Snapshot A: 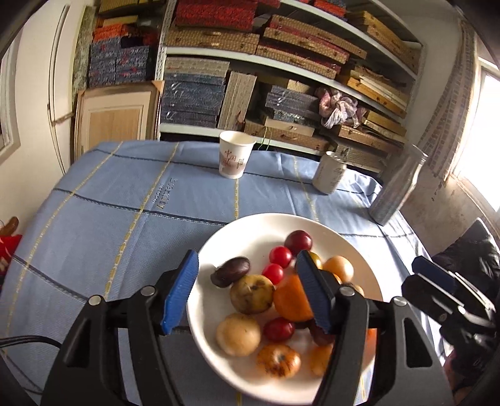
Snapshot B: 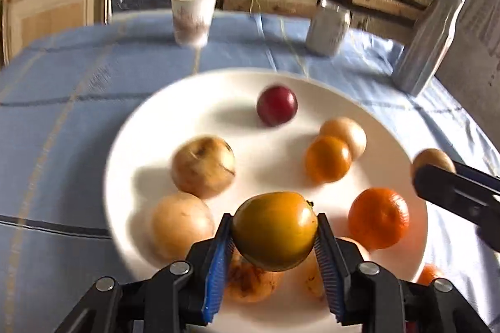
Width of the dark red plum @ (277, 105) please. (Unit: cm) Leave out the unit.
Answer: 4.0
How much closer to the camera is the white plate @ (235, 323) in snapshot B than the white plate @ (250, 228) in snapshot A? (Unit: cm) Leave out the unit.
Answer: 15.0
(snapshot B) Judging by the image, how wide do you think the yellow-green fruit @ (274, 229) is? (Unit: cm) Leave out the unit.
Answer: 3.5
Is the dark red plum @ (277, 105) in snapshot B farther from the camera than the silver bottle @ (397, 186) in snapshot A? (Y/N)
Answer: N
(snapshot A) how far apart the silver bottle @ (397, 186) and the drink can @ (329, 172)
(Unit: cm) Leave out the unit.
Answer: 17.1
